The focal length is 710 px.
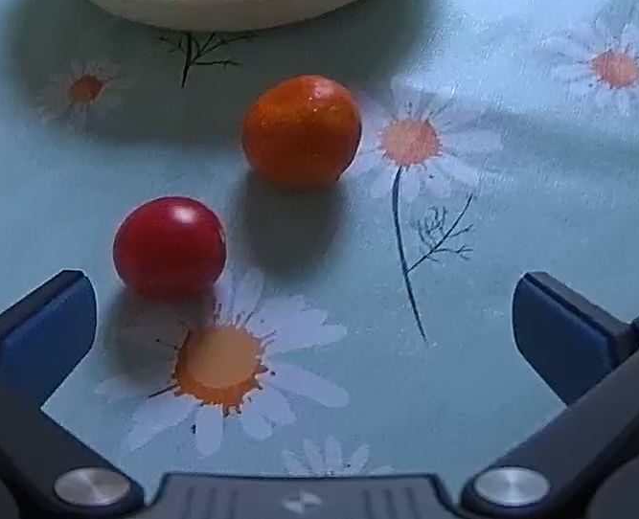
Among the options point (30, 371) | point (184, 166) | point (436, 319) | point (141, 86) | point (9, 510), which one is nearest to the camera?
point (9, 510)

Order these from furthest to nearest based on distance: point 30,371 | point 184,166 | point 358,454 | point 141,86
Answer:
point 141,86
point 184,166
point 358,454
point 30,371

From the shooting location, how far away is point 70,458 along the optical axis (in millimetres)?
67

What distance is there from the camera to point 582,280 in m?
0.216

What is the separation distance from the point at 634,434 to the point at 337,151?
16.3 cm

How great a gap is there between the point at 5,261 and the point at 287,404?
0.108 meters

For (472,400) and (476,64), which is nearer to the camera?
(472,400)

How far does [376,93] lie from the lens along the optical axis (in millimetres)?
266

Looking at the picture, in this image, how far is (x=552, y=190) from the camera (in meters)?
0.237

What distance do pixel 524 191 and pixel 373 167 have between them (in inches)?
2.10

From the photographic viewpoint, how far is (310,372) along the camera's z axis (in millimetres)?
204

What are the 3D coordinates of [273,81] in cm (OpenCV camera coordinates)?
(-1.8, -6.9, 27.1)

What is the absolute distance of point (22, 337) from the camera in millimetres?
102

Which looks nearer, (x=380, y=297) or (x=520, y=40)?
(x=380, y=297)

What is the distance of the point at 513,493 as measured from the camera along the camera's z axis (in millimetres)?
63

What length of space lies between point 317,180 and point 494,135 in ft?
0.233

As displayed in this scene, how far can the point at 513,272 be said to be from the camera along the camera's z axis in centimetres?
22.0

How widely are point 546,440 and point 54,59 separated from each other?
0.901 ft

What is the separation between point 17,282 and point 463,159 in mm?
158

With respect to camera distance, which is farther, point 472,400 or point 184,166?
point 184,166

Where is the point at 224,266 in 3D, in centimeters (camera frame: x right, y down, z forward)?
(-3.0, 0.3, 22.5)

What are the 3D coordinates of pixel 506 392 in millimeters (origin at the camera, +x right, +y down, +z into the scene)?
(53, 39, 198)

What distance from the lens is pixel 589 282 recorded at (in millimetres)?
216
